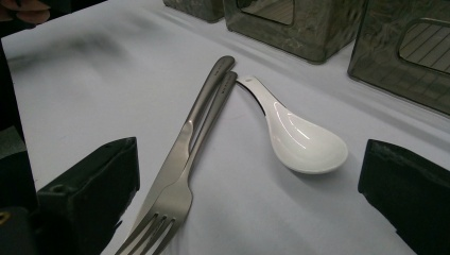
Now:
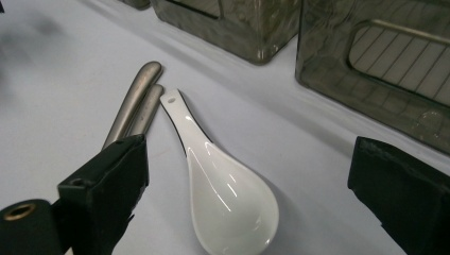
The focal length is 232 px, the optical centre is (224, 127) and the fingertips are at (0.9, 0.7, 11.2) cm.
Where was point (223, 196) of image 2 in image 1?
[299, 140]
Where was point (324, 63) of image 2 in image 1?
[377, 58]
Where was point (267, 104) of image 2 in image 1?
[325, 90]
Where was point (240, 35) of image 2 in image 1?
[303, 40]
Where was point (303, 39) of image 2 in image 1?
[360, 39]
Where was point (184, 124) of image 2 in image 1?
[262, 95]
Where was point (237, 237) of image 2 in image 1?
[312, 162]
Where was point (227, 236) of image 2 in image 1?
[305, 161]
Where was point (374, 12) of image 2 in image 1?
[423, 12]
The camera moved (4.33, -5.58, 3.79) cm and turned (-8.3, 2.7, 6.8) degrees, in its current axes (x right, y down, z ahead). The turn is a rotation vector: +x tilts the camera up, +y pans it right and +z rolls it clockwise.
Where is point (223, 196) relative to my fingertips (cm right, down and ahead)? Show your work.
Same point in image 1: (299, 140)
Lens distortion: small
With the camera's turn undone = (299, 140) rotated by (8.3, -2.7, -6.8) degrees = (286, 98)
Shift in y = 98 − 196 = -98 px
Pixels from centre = 98 − 127 = -29 px
Depth = (focal length × move down − pixels from centre × move ahead) ÷ shift = (232 × (-5.58) − (-29) × 3.79) ÷ (-98) = (-1294.56 − (-109.91)) ÷ (-98) = -1184.65 ÷ (-98) = 12.1 cm
Right of the camera = (x − centre x) × depth ÷ focal length = (223 − 224) × 12.1 ÷ 232 = -0.1 cm
Down from the camera = (y − centre y) × depth ÷ focal length = (196 − 127) × 12.1 ÷ 232 = 3.6 cm
Offset = (right, down, depth) − fingertips = (-0.1, 3.6, 12.1) − (0.9, 0.7, 11.2) = (-1.0, 2.9, 0.9) cm
Between the fingers? no
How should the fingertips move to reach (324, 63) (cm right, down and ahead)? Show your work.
Same point in image 1: (377, 58)
Lens distortion: small
With the camera's turn undone = (377, 58) rotated by (8.3, -2.7, -6.8) degrees = (359, 4)
Shift in y = 4 − 63 = -59 px
Pixels from centre = 4 − 127 = -123 px
Depth = (focal length × move down − pixels from centre × move ahead) ÷ shift = (232 × (-5.58) − (-123) × 3.79) ÷ (-59) = (-1294.56 − (-466.17)) ÷ (-59) = -828.39 ÷ (-59) = 14.0 cm
Right of the camera = (x − centre x) × depth ÷ focal length = (324 − 224) × 14.0 ÷ 232 = 6.0 cm
Down from the camera = (y − centre y) × depth ÷ focal length = (63 − 127) × 14.0 ÷ 232 = -3.9 cm
Offset = (right, down, depth) − fingertips = (6.0, -3.9, 14.0) − (0.9, 0.7, 11.2) = (5.1, -4.6, 2.8) cm
Between the fingers? no
